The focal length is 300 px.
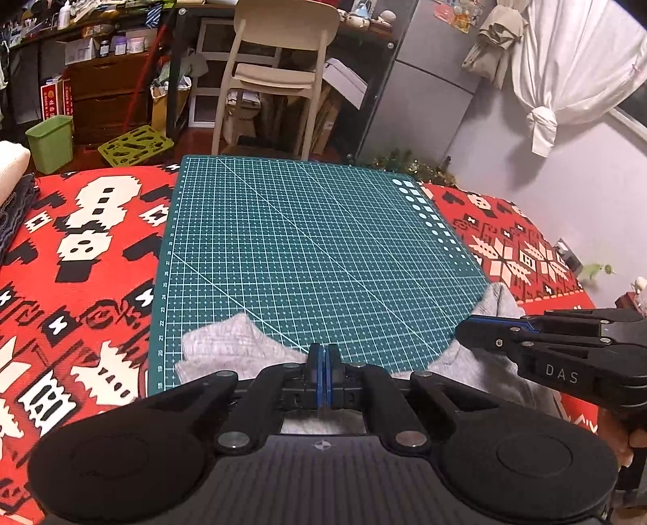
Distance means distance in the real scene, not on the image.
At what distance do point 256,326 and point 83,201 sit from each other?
0.700 ft

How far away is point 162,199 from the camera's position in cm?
23.9

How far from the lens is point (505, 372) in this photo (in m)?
0.19

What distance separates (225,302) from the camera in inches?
7.30

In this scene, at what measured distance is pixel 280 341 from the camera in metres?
0.18

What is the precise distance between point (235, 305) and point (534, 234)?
0.48m

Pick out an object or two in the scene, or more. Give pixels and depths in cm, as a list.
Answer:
- grey garment [226, 343]: 14.4 cm
- mat [315, 250]: 24.0 cm

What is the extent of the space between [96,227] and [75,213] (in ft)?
0.13

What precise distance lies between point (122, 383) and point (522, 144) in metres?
1.56

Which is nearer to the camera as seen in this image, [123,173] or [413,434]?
[413,434]

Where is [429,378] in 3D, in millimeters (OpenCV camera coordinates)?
(35, 32, 92)

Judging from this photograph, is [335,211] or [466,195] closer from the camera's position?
[335,211]

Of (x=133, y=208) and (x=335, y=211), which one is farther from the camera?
(x=335, y=211)

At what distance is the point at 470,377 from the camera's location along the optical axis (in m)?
0.18

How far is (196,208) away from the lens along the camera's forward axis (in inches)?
9.36

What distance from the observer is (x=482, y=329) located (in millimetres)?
188

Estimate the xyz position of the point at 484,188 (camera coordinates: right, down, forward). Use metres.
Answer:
(0.828, -0.484, 1.340)

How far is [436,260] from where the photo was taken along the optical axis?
0.907 feet
